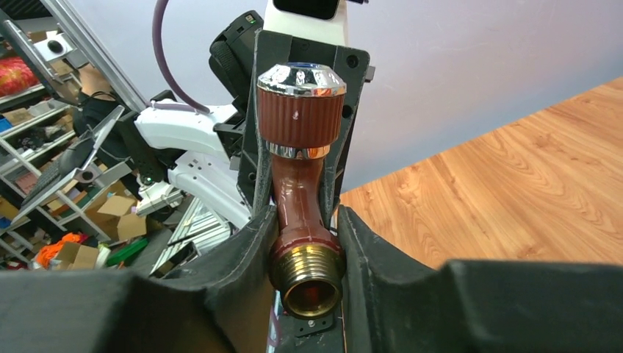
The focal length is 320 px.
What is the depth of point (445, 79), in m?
0.682
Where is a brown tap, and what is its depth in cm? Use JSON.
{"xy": [301, 88], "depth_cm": 12.2}
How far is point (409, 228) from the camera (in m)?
0.577
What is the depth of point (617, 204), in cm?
42.6
